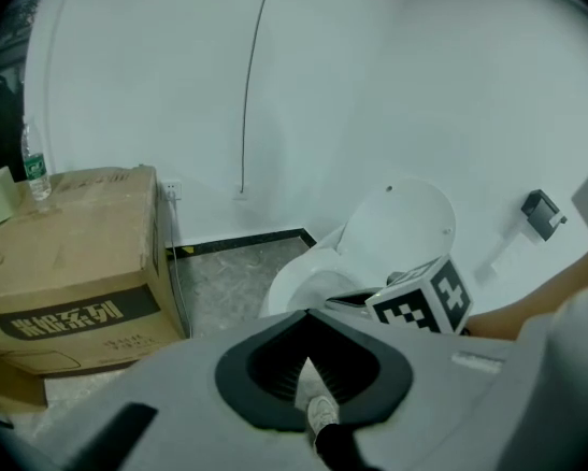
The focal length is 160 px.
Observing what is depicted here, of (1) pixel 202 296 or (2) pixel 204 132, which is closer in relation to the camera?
(2) pixel 204 132

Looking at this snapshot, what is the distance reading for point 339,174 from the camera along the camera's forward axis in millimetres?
962

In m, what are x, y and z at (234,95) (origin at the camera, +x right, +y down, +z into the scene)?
(-0.225, -0.527, 0.476)

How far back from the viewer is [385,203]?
1.700ft

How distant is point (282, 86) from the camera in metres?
0.532

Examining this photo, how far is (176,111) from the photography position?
41.0cm

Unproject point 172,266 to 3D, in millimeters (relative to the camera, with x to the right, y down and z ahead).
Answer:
(-635, 160, 729)

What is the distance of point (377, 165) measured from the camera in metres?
0.768

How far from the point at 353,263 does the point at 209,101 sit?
31.66 inches

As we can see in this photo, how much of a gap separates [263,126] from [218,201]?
0.410 metres

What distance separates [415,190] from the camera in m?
0.447

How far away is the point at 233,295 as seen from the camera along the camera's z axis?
757 millimetres

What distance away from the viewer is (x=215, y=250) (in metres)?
0.902

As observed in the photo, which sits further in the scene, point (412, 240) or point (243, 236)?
point (243, 236)

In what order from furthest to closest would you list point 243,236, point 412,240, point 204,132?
point 243,236 → point 204,132 → point 412,240

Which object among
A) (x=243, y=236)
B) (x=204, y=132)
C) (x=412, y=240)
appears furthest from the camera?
(x=243, y=236)

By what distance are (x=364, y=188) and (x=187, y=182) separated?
0.893 m

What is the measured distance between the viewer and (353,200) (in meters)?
0.922

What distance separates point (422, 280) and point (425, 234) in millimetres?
447

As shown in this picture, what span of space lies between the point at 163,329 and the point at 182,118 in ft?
2.229

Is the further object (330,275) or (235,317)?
(235,317)

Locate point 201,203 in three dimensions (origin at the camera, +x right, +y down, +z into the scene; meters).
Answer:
(-0.438, -0.150, 0.703)

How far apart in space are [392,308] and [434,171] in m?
0.780
